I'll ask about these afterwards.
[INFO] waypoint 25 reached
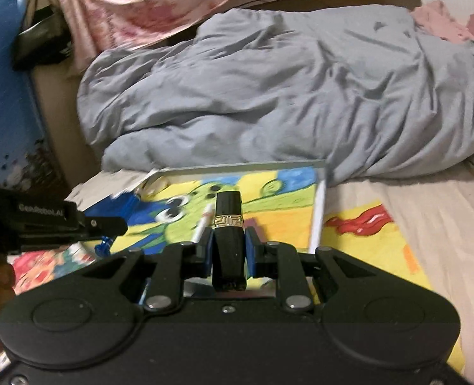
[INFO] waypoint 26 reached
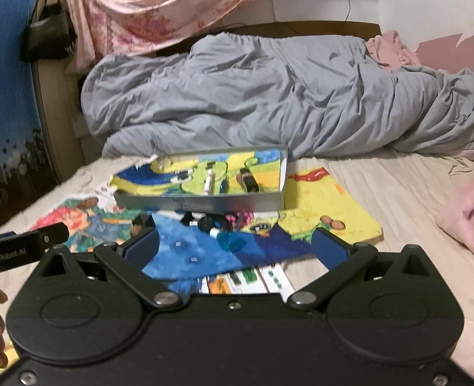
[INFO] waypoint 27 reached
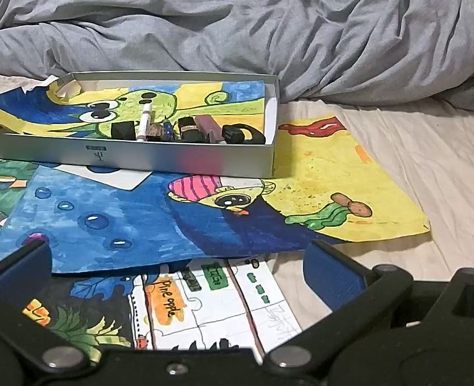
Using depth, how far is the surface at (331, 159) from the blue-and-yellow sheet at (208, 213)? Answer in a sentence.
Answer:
The 3D distance between the surface at (331, 159) and the blue-and-yellow sheet at (208, 213) comes to 0.158 m.
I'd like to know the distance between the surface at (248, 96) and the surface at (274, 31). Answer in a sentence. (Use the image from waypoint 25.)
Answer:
The Euclidean distance from the surface at (248, 96) to the surface at (274, 31) measures 0.241 m.
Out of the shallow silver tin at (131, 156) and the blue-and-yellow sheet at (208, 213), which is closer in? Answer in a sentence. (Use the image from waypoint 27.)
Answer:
Of the blue-and-yellow sheet at (208, 213) and the shallow silver tin at (131, 156), the one nearer the lens is the blue-and-yellow sheet.
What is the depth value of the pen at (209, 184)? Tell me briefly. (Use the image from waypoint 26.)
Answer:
The depth at the pen at (209, 184) is 0.470 m.
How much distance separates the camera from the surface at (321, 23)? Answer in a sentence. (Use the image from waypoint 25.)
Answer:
Measured from the camera, the surface at (321, 23) is 0.535 m away.
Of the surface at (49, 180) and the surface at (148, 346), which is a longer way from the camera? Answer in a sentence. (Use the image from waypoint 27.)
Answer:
Of the pair the surface at (49, 180) and the surface at (148, 346), the one farther out is the surface at (49, 180).
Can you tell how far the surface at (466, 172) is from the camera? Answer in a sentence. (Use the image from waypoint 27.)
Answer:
By my estimate, the surface at (466, 172) is 0.383 m from the camera.
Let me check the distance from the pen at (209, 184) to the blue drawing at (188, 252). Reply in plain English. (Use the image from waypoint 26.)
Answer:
Straight-line distance, the pen at (209, 184) to the blue drawing at (188, 252): 0.183 m.
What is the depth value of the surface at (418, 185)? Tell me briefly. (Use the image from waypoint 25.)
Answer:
The depth of the surface at (418, 185) is 0.282 m.
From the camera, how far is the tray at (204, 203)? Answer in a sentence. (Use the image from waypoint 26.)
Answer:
The tray at (204, 203) appears at a camera distance of 0.395 m.
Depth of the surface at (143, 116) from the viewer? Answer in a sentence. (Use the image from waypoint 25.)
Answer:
Seen from the camera, the surface at (143, 116) lies at a depth of 0.589 m.
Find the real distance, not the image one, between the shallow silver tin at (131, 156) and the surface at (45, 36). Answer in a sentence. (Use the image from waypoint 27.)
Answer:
A string stretched from the shallow silver tin at (131, 156) to the surface at (45, 36) would measure 0.458 m.
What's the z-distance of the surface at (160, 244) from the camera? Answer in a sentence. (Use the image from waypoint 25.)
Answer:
The camera sees the surface at (160, 244) at a depth of 0.324 m.
